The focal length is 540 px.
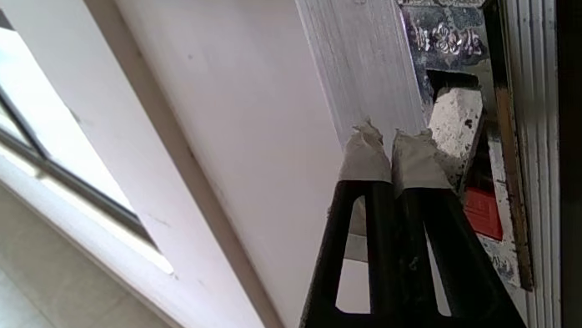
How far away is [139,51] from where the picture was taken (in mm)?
809

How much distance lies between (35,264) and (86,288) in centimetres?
43.9

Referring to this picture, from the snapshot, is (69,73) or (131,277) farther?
(131,277)

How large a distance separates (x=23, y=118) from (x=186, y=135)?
1.514m

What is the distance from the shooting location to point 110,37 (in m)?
0.791

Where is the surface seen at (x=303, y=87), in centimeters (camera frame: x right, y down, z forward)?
(1.4, -7.9, 56.3)

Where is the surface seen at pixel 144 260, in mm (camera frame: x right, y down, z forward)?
(-429, 288, 1661)

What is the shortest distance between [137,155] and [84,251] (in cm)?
184.3

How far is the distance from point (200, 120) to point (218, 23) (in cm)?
23.1

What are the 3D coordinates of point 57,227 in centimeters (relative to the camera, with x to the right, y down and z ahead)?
(-119.6, 32.8, 292.5)

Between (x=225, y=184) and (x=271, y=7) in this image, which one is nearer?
(x=271, y=7)

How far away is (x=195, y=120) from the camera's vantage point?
0.824 metres

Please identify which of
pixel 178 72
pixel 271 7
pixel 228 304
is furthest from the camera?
pixel 228 304

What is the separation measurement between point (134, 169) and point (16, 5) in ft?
1.152

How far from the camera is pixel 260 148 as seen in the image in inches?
28.31

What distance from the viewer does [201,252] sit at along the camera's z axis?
1145mm

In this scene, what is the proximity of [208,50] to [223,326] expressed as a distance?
99.8 centimetres

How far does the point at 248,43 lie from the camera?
58.6 centimetres

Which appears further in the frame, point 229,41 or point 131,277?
point 131,277

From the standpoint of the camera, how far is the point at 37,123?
1.990 metres

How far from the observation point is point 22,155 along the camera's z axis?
8.183 feet

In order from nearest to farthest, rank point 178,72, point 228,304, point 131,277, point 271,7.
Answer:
point 271,7 → point 178,72 → point 228,304 → point 131,277

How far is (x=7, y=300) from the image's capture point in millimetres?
2607
